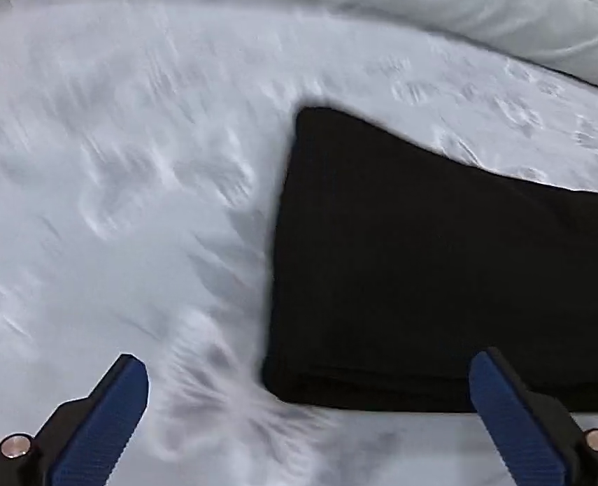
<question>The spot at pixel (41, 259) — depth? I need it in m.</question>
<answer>Roughly 0.269 meters.</answer>
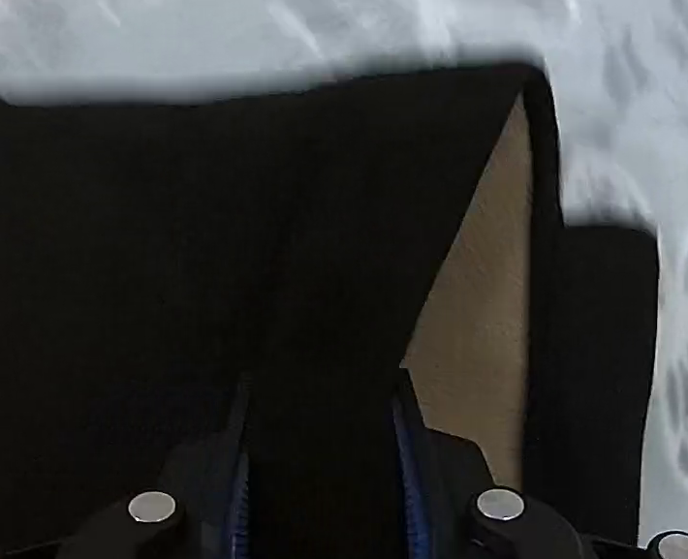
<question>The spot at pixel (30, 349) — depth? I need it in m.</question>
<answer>Roughly 0.207 meters.</answer>
